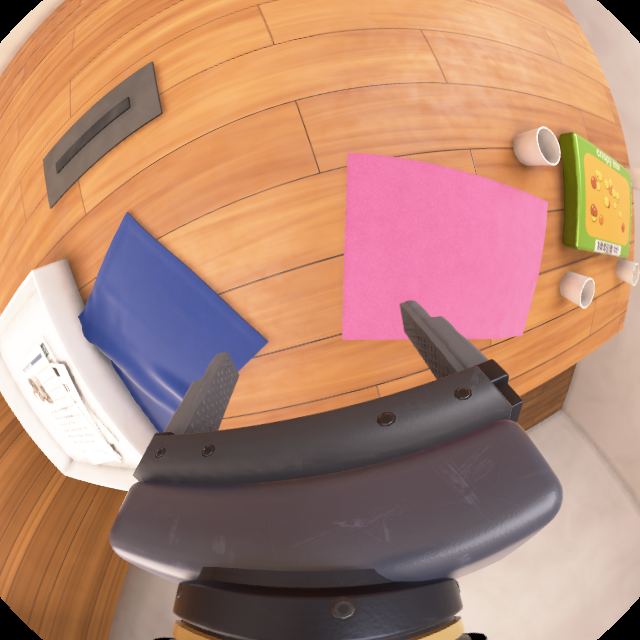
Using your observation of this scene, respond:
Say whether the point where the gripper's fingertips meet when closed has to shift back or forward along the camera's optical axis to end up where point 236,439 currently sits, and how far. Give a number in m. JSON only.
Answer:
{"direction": "back", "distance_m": 0.091}

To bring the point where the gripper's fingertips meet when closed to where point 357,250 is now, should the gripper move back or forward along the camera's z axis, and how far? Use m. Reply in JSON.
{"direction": "forward", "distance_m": 0.165}

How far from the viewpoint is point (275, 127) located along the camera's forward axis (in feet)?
0.834

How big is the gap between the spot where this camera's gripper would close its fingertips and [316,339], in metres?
0.216

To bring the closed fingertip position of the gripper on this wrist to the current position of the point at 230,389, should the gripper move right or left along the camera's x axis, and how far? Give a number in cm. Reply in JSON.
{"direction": "left", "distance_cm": 5.1}

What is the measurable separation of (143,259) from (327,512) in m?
0.399

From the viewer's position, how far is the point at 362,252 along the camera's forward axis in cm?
32.2

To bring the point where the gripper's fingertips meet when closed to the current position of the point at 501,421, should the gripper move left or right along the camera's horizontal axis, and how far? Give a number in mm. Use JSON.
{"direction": "right", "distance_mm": 44}

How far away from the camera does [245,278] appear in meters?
0.332

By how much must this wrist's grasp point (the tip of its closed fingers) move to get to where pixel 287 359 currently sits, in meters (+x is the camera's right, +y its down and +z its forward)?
(-0.046, 0.046, 0.228)

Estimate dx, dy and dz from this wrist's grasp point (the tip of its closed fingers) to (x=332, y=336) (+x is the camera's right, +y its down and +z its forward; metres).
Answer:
(0.022, 0.010, 0.214)

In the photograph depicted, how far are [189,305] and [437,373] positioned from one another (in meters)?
0.343

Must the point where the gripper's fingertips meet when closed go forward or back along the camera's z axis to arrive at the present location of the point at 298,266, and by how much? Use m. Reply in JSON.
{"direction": "forward", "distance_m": 0.173}

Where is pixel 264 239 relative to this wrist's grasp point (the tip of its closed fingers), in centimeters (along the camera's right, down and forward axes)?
(-6.8, -11.7, 15.7)

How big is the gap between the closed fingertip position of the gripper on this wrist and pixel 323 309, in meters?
0.200

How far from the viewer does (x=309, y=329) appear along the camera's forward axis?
1.195ft

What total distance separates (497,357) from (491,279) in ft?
0.527

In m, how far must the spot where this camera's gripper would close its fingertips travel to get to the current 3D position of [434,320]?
0.073

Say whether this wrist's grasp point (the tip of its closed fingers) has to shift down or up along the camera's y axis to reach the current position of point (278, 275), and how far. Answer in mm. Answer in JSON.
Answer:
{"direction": "up", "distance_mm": 73}

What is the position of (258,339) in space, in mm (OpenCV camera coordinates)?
(-89, 28, 363)
